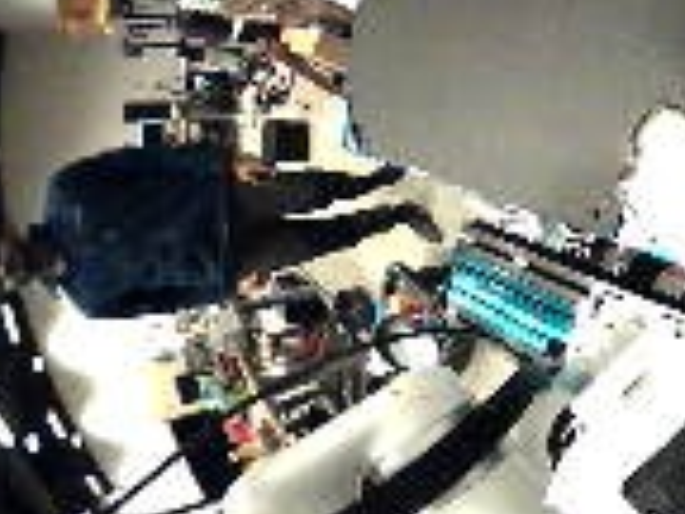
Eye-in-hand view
### Tell me which of pixel (644, 78) and pixel (544, 40) sits nearer to the lens.
[a] pixel (544, 40)
[b] pixel (644, 78)
[b]

### Straight-line distance, pixel (544, 40) to pixel (473, 245)?
[a] 9.0 centimetres
[b] 4.7 centimetres
[c] 34.0 centimetres
[d] 17.5 centimetres
[c]

### What's the z-distance of pixel (473, 245) from the camera?
[a] 117.5 centimetres
[b] 57.0 centimetres
[b]

### camera to pixel (206, 254) longer than camera to pixel (601, 211)?
[a] No
[b] Yes
[b]

### What's the length of the vector from pixel (644, 78) to pixel (187, 192)?
[a] 239.4 centimetres
[b] 133.5 centimetres
[b]

### Need the closer of pixel (187, 192) and pixel (568, 64) to the camera.
[a] pixel (187, 192)
[b] pixel (568, 64)
[b]

